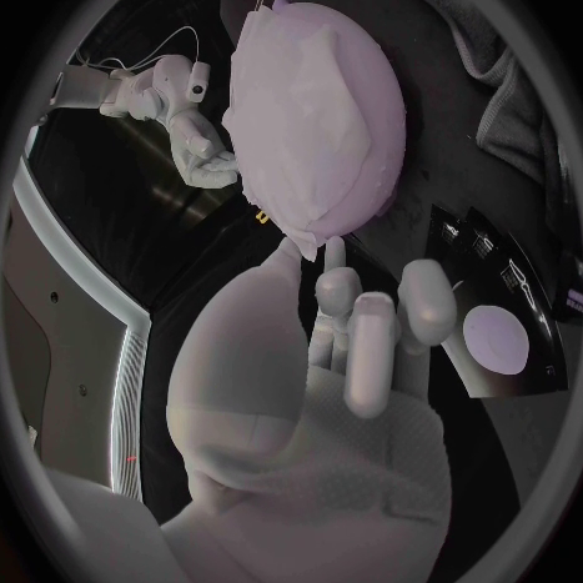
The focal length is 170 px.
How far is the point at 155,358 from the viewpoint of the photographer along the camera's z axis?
104.6 centimetres

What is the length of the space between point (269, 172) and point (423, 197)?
160 millimetres

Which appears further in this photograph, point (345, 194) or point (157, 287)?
point (157, 287)

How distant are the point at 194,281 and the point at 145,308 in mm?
688

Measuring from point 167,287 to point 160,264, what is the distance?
0.675ft

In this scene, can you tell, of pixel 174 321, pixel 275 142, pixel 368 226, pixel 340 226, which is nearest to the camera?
pixel 275 142

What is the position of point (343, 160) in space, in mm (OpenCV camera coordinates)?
(30, -60, 83)

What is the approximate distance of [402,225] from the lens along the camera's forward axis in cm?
19.2

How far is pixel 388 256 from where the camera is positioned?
25.4cm

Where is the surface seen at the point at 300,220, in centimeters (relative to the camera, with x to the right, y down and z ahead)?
(0.6, -4.0, 11.6)

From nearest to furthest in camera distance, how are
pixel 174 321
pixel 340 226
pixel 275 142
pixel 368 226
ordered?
1. pixel 275 142
2. pixel 340 226
3. pixel 368 226
4. pixel 174 321

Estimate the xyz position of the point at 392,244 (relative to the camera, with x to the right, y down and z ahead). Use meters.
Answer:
(0.157, -0.059, 0.231)

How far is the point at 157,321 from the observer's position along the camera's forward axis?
1.242m

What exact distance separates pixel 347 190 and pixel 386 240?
0.186 m

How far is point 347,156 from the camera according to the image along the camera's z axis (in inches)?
3.20

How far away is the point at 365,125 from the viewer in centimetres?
7.0

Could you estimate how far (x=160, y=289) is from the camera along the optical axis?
1292 millimetres

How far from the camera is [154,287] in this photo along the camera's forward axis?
4.104 ft

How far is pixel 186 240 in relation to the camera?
3.853 feet

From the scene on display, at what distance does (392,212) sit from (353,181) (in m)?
0.150

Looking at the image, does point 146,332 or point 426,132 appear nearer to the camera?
point 426,132

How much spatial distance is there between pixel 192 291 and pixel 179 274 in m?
0.319
